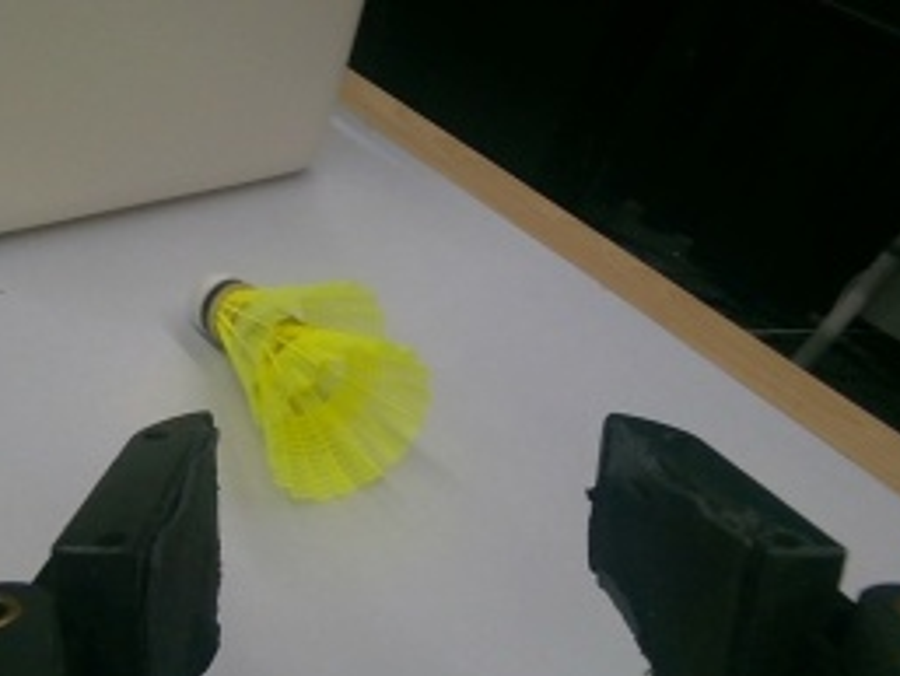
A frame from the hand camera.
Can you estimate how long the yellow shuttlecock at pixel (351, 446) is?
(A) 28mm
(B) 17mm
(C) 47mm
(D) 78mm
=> (D)
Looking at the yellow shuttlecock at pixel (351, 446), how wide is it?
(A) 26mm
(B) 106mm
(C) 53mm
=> (C)
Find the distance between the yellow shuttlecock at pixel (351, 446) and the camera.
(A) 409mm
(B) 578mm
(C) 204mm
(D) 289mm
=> (D)
